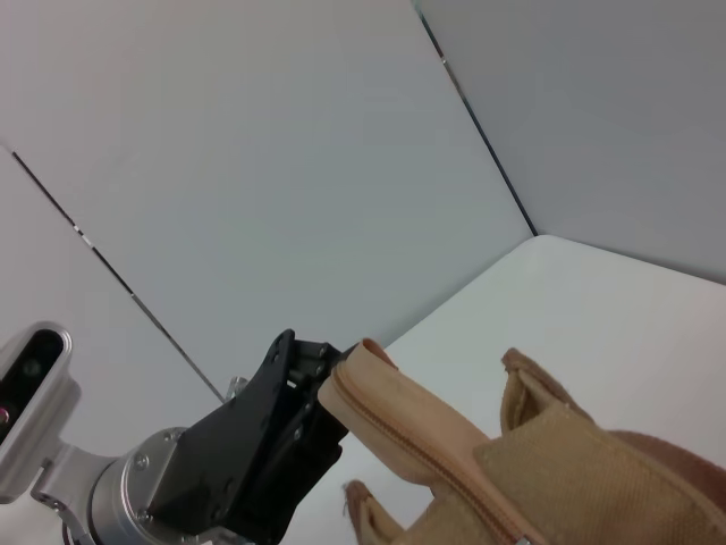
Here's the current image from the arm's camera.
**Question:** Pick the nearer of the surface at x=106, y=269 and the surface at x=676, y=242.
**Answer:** The surface at x=676, y=242

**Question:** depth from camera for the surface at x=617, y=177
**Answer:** 23in

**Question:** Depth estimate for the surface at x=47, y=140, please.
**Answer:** 25in

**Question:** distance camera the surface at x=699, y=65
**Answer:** 17in

